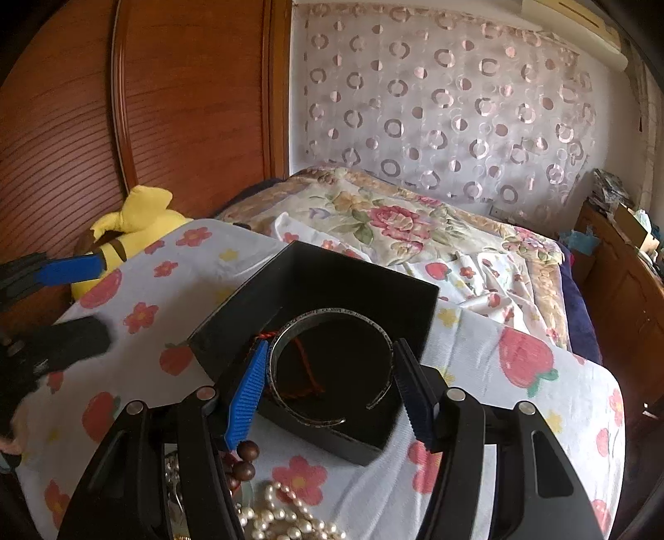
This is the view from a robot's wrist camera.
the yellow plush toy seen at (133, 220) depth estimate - 47.4 centimetres.
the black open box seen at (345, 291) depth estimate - 21.1 centimetres.
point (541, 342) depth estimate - 19.9 centimetres.
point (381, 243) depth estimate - 81.2 centimetres.
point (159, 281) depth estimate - 25.7 centimetres.
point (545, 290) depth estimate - 66.0 centimetres.
